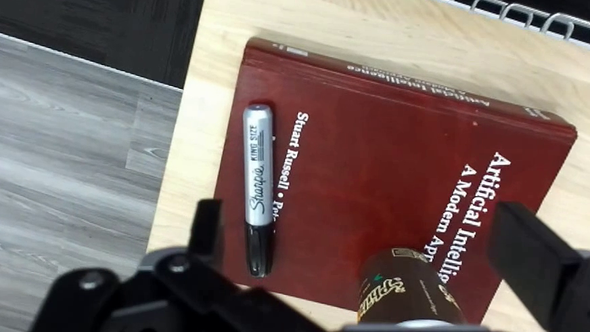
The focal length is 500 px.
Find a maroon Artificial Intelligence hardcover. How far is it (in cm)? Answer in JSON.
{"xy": [405, 152], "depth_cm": 36.3}
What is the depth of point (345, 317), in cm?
46.4
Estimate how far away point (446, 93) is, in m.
0.352
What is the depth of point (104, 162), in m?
1.411
